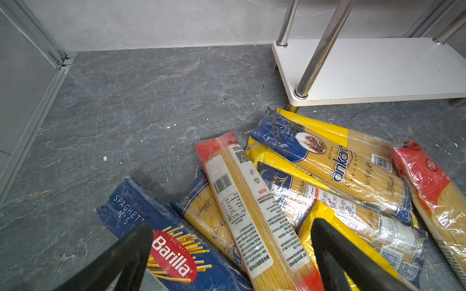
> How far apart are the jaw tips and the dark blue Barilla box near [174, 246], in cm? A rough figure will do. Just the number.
17
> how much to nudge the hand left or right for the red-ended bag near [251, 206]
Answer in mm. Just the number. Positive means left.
-29
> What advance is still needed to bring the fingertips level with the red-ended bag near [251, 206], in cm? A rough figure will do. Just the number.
11
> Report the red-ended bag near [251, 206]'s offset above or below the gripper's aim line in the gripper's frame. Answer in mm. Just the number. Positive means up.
-99
